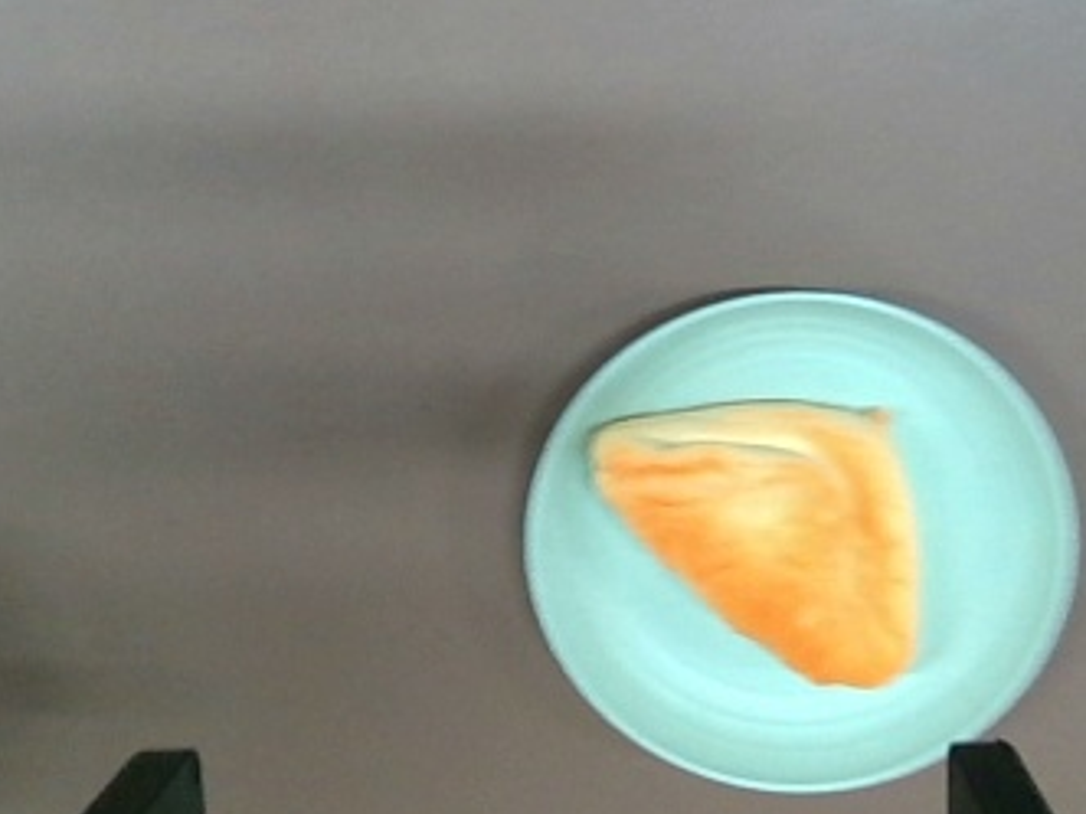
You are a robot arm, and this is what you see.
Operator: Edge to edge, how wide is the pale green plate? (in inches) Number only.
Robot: 8.0
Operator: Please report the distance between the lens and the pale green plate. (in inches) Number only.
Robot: 19.3
